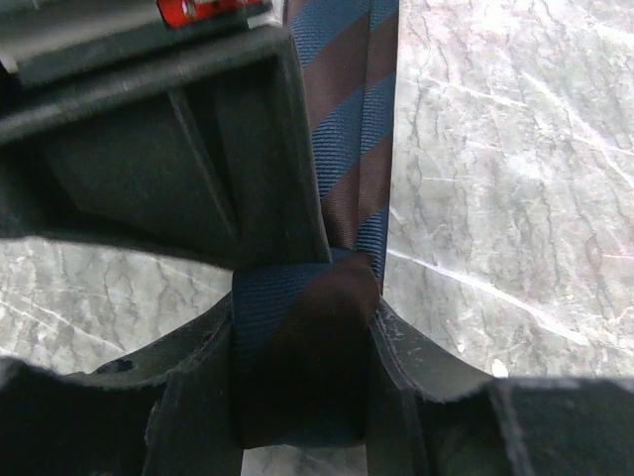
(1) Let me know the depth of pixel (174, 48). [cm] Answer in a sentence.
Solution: The camera is separated from pixel (174, 48) by 7.8 cm.
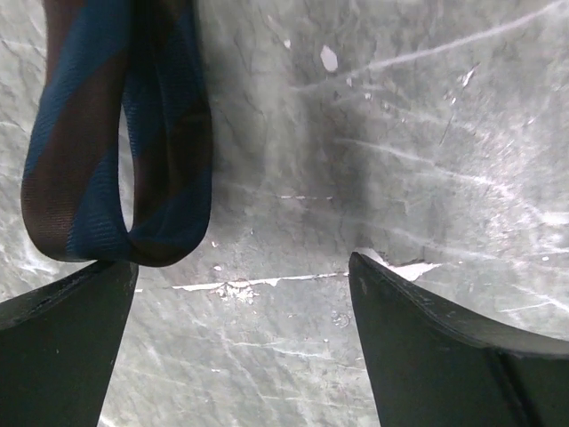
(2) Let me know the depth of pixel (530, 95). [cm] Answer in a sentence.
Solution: The camera is separated from pixel (530, 95) by 13.2 cm.
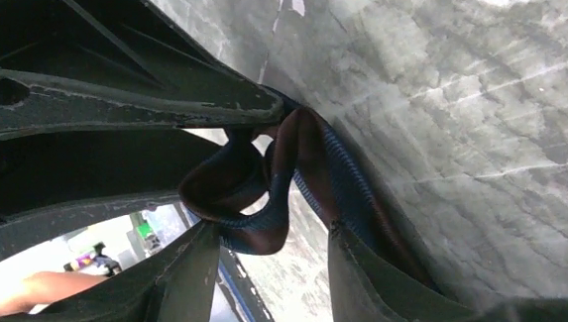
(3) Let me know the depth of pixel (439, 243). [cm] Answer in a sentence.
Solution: The camera is separated from pixel (439, 243) by 12.9 cm.
